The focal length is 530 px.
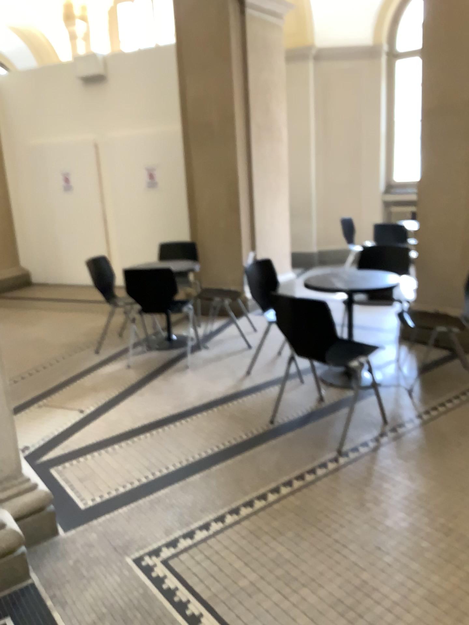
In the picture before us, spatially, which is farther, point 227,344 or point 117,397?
point 227,344

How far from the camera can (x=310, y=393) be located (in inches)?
139

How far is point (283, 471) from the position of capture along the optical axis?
8.63ft

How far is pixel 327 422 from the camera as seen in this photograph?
3141mm

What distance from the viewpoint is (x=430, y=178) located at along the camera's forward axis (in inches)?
168

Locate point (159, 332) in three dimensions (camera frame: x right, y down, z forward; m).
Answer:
(-0.71, 0.20, 4.88)

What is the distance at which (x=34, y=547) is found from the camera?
2.17m

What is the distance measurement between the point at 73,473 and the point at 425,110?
365cm

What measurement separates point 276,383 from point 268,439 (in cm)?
83

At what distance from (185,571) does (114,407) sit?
1665mm

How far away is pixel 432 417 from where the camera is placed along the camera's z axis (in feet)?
10.3

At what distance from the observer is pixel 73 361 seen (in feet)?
14.8

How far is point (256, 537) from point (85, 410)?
1.72m

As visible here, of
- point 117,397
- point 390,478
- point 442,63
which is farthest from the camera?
point 442,63

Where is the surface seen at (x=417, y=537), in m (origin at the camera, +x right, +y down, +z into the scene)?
(0.73, 0.91, 2.12)

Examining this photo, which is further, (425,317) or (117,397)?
(117,397)

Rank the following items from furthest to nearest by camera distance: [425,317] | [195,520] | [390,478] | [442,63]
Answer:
[442,63] > [425,317] > [390,478] > [195,520]

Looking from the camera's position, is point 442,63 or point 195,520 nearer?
point 195,520

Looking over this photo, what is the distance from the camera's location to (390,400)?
3.38m

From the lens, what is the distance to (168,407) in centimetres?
348

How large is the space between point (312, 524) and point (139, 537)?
0.73 meters

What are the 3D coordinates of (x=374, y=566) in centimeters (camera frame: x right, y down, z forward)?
(52, 96, 198)

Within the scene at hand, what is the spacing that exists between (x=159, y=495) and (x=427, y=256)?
121 inches
